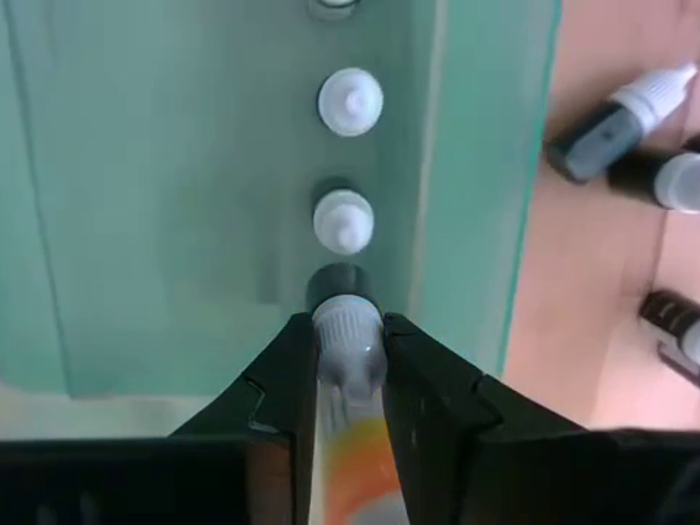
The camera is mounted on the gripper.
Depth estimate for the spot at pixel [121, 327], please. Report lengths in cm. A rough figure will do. I'd say 18 centimeters.
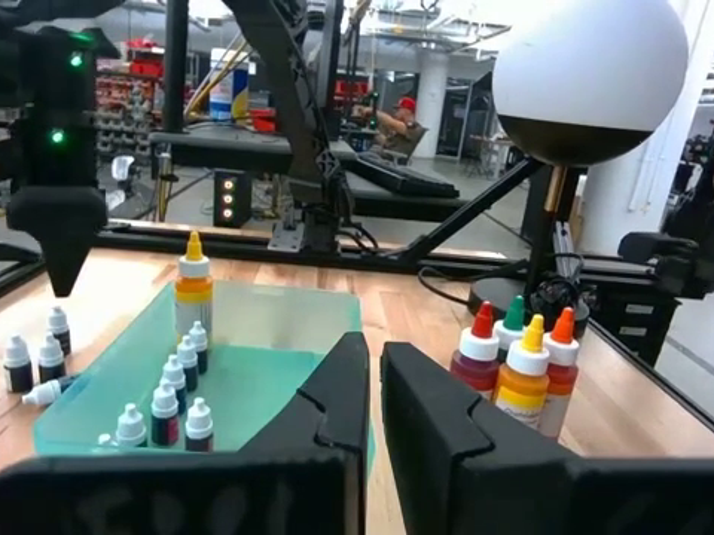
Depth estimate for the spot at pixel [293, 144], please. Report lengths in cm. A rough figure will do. I'd say 69 centimeters.
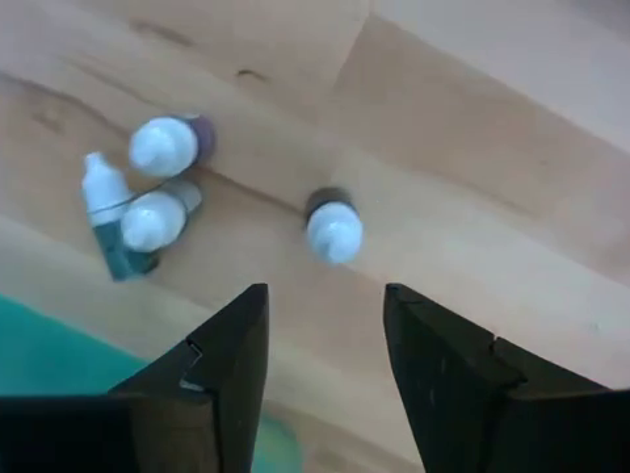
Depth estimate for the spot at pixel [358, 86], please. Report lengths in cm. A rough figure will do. I'd say 15 centimeters.
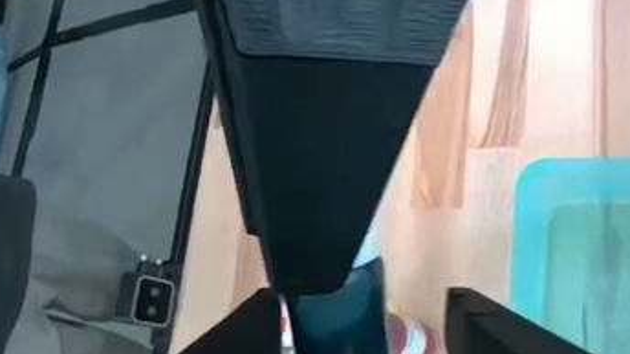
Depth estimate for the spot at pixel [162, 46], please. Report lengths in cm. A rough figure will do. I'd say 213 centimeters.
